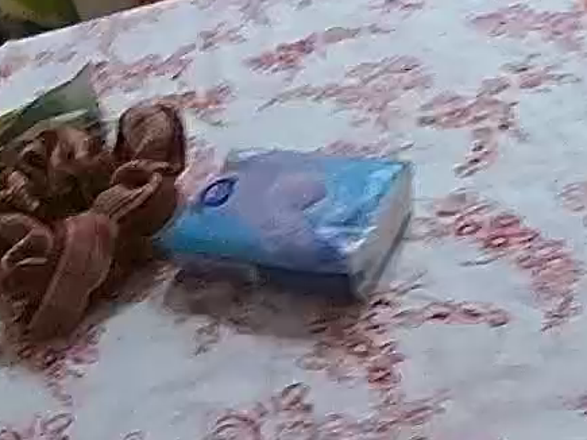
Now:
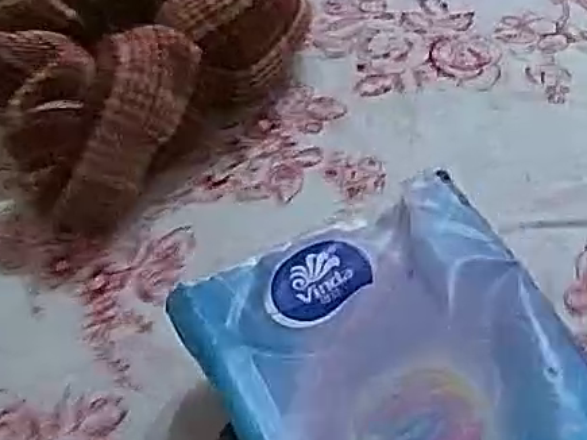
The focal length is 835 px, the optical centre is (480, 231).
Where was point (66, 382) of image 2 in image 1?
[35, 412]
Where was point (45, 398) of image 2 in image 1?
[23, 423]
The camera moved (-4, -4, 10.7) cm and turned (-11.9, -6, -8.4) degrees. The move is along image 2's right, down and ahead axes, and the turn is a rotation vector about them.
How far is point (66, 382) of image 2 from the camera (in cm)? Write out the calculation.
Same point in image 1: (35, 412)
Lens distortion: too large to triangulate
Depth by eye ≈ 13.9 cm
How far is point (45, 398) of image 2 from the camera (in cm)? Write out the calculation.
Same point in image 1: (23, 423)
Lens distortion: too large to triangulate
Depth by eye ≈ 13.7 cm
